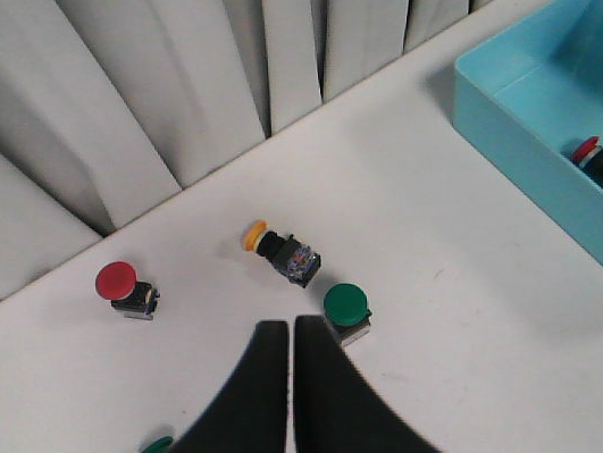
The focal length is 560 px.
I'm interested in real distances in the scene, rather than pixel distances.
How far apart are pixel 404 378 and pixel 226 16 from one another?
36.7cm

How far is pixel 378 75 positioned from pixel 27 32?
0.428 metres

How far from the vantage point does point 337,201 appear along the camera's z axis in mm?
622

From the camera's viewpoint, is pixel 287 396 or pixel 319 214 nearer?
pixel 287 396

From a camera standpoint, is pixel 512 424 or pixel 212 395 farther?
pixel 212 395

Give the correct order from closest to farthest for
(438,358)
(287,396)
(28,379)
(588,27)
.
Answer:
1. (287,396)
2. (438,358)
3. (28,379)
4. (588,27)

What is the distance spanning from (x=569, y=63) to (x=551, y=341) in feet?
1.119

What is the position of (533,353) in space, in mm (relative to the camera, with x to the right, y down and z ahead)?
(214, 117, 520)

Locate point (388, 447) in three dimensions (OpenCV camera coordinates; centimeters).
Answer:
(1.1, 2.7, 7.0)

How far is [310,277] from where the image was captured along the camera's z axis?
1.894 ft

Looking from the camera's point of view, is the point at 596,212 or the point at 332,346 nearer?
the point at 332,346

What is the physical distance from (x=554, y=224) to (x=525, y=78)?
19.1cm

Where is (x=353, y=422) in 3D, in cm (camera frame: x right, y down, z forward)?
(0.7, 2.6, 7.5)

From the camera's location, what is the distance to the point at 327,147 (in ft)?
2.157

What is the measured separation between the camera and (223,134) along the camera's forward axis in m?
0.611

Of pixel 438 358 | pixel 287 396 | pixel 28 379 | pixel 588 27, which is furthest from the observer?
pixel 588 27

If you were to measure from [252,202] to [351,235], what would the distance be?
121 millimetres

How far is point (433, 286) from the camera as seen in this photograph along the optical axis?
56.3 cm

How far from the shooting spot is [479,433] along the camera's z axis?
0.497 metres

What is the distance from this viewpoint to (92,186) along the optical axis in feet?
1.827

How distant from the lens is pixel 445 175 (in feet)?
2.027

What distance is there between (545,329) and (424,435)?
151mm

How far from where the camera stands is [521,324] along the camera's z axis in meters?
0.533
